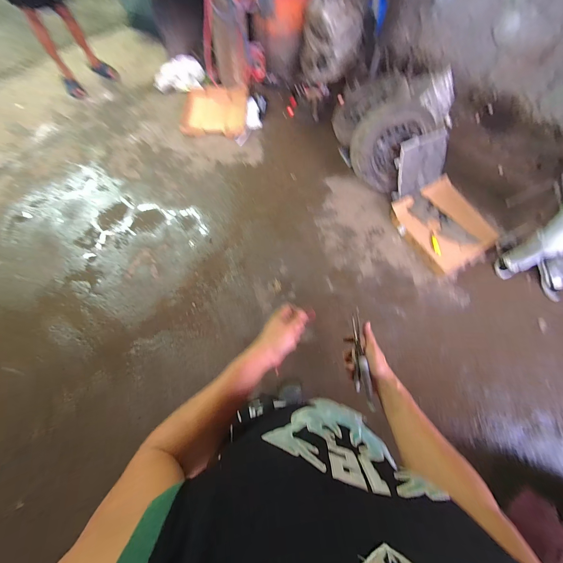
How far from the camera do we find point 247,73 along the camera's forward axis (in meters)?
2.282

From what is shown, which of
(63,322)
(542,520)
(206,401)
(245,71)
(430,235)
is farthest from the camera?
(245,71)

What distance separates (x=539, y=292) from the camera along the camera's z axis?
1785mm

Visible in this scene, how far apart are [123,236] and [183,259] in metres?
0.473

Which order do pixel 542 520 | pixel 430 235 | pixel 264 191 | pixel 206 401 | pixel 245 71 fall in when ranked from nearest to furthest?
pixel 206 401, pixel 542 520, pixel 430 235, pixel 264 191, pixel 245 71

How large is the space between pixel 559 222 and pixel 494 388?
107.6cm

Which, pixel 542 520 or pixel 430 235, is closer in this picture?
pixel 542 520

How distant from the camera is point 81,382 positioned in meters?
1.470

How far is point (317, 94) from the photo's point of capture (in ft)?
6.967

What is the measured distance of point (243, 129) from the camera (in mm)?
2105

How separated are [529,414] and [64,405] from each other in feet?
8.891

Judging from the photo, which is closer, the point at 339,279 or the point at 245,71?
the point at 339,279

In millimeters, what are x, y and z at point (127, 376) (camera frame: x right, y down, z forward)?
(-928, 570, 1557)

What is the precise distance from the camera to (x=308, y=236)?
6.181 ft

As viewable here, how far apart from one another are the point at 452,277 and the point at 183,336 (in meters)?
1.809

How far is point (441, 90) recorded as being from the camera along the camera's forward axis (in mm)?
1851

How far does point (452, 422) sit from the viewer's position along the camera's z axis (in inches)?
58.92

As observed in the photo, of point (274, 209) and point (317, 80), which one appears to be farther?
point (317, 80)

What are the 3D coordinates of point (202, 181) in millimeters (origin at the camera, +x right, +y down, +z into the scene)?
(-603, -765, 1982)

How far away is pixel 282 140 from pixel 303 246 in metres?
0.986

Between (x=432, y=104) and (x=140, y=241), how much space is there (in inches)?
88.82

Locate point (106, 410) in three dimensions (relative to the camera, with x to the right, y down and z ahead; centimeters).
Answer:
(-102.7, 76.0, 152.5)

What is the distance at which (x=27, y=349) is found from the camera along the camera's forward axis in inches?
57.84
